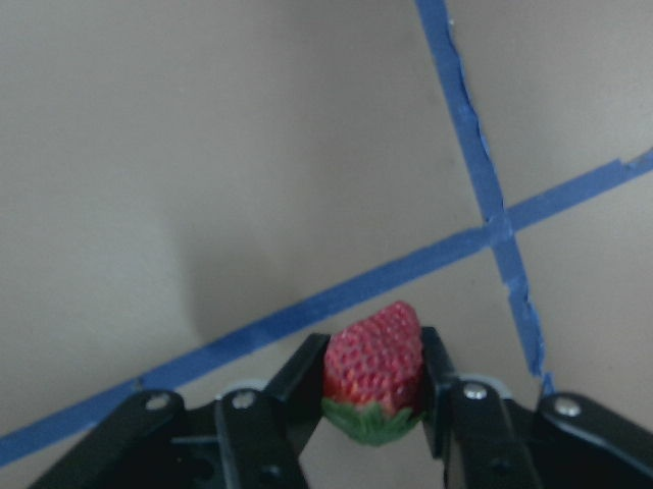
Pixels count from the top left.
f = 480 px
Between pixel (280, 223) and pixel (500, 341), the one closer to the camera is pixel (280, 223).
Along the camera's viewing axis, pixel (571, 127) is 6.8 inches out.
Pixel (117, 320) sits 6.1 inches from the camera.
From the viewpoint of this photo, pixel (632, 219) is 7.3 inches away.
